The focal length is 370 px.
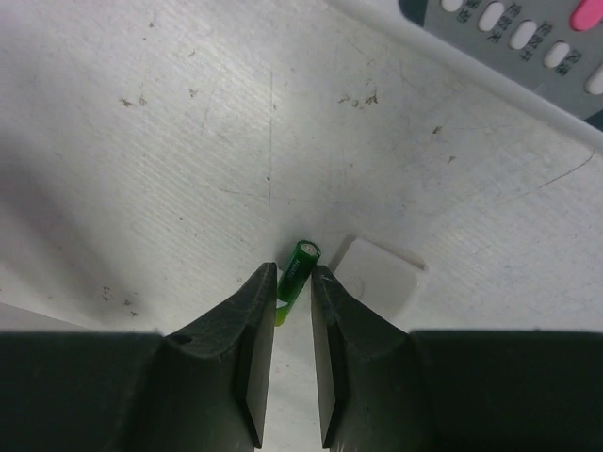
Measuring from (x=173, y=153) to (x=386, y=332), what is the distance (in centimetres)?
10.1

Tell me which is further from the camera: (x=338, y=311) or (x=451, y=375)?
(x=338, y=311)

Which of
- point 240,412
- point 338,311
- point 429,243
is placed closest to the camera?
point 240,412

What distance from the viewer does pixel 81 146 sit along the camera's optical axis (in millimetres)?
142

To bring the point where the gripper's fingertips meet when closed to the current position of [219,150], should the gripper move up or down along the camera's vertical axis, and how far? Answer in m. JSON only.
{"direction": "up", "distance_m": 0.046}

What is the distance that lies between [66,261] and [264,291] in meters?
0.120

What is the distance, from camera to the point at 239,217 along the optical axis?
0.485 ft

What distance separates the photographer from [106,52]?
0.122 m

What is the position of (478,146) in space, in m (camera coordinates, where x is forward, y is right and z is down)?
(0.120, 0.058, -0.025)

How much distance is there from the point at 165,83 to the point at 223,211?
0.166ft

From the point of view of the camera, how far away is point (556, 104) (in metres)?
0.095

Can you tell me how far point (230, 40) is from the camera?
0.375 ft

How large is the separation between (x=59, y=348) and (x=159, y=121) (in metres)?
0.114

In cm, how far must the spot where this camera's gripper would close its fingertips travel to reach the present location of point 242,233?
2.5

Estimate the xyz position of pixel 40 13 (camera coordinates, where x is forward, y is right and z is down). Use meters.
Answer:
(0.119, -0.084, -0.068)

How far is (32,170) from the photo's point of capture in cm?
15.1

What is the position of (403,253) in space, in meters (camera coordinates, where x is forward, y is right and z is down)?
(0.145, 0.041, 0.011)

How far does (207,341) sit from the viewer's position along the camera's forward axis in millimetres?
72

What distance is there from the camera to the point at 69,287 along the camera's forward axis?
185 mm

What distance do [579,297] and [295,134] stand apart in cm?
12.7

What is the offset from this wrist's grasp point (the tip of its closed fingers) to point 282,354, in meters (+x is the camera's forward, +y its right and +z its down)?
(0.037, -0.006, 0.047)

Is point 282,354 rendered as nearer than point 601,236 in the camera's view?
No

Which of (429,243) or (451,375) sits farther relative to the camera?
(429,243)

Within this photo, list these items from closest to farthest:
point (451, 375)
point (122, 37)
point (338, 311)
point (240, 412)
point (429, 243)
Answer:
1. point (451, 375)
2. point (240, 412)
3. point (338, 311)
4. point (122, 37)
5. point (429, 243)

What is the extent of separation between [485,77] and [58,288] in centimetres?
20.6

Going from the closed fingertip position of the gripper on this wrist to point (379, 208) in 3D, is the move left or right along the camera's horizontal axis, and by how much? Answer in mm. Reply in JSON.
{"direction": "right", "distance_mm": 32}

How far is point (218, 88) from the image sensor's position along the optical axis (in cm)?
12.3
